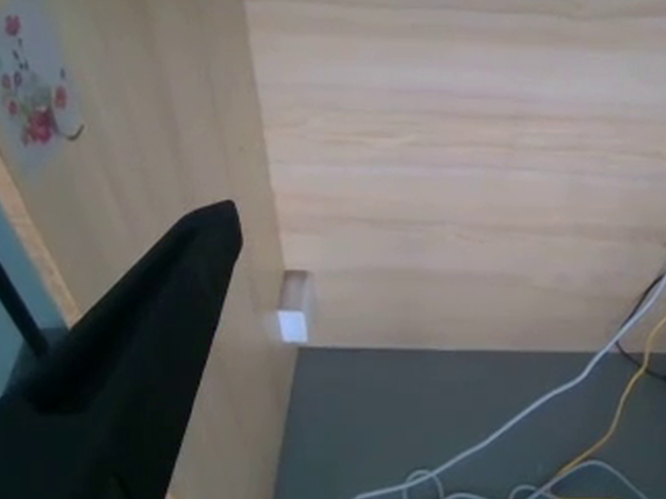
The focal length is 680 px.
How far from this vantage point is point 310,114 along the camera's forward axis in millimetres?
955

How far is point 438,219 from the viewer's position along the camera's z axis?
42.46 inches

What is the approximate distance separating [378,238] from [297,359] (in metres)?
0.33

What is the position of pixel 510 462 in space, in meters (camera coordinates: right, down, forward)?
(0.309, 0.375, 1.166)

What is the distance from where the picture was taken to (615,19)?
813mm

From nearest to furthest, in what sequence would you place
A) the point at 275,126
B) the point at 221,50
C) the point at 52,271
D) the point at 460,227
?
1. the point at 52,271
2. the point at 221,50
3. the point at 275,126
4. the point at 460,227

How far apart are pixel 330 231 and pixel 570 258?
1.315ft

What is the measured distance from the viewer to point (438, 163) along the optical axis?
99.9 cm

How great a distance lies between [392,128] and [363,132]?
0.04 metres

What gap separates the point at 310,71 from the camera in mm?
907

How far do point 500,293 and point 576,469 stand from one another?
33.0cm

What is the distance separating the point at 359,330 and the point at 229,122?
1.944 feet

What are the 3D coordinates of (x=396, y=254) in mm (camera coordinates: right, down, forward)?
(109, 13, 1141)

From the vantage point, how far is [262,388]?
3.500 feet

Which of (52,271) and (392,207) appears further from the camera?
(392,207)

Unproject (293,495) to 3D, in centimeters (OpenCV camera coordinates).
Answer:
(-5.9, 40.9, 116.6)

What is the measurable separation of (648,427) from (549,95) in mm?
666

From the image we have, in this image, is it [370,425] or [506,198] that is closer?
[506,198]

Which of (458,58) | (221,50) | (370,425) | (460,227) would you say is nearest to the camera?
(221,50)

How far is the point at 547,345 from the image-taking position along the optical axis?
129.4cm

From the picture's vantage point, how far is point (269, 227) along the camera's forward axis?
1047mm

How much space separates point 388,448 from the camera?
120.0cm

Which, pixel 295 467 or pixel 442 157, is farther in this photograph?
pixel 295 467
